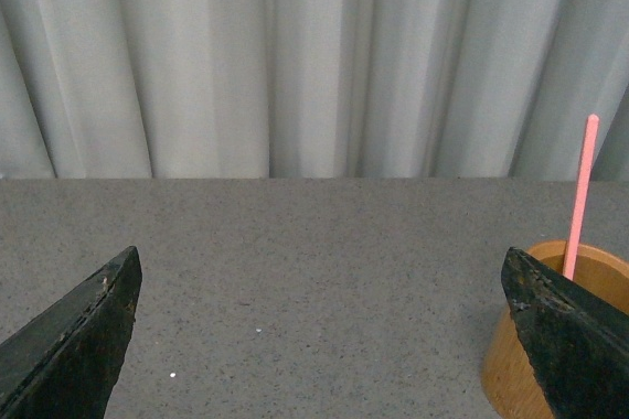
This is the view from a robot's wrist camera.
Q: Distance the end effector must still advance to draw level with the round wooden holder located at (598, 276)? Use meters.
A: 0.163 meters
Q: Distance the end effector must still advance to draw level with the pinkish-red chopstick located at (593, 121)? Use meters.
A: 0.215 meters
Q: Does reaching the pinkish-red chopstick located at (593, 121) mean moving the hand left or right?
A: right
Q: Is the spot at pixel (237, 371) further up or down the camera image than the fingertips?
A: down
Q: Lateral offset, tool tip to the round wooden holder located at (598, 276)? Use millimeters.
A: right 232 millimeters
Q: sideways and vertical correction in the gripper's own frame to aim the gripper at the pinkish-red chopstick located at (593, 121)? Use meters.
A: right 0.223 meters, down 0.066 meters
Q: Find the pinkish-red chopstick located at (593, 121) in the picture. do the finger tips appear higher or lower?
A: lower
